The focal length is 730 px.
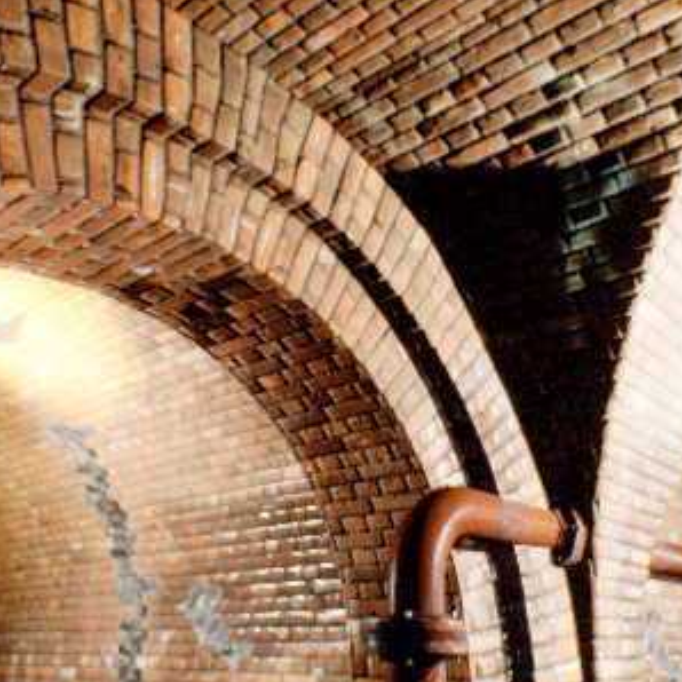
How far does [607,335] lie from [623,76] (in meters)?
1.17

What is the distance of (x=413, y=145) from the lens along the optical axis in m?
3.11

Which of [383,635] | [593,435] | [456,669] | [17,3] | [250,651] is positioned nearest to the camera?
[17,3]

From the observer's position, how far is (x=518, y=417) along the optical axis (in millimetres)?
3568

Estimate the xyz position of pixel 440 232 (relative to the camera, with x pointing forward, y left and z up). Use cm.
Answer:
(340, -48, 51)

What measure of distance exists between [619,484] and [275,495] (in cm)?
222

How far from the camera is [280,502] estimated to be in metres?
4.82

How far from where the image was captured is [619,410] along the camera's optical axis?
3412 mm

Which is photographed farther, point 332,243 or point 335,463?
point 335,463

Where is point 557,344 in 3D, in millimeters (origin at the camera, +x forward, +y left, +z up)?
(3422, -1047, -17)

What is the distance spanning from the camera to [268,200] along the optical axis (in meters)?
2.83

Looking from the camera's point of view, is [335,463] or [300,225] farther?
[335,463]

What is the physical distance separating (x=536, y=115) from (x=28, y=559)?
20.5 feet

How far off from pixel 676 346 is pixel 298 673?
3054 millimetres

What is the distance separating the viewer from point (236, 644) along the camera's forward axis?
5.10 meters

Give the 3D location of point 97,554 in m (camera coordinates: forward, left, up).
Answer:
(6.29, 1.98, -1.77)

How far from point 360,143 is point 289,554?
2825mm

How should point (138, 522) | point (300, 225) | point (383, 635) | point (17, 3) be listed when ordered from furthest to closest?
1. point (138, 522)
2. point (300, 225)
3. point (383, 635)
4. point (17, 3)

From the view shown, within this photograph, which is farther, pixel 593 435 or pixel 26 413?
pixel 26 413

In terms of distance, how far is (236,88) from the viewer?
2646 millimetres

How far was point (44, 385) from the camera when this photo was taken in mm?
5567

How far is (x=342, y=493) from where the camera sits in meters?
3.53

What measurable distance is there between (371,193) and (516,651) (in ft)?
7.04
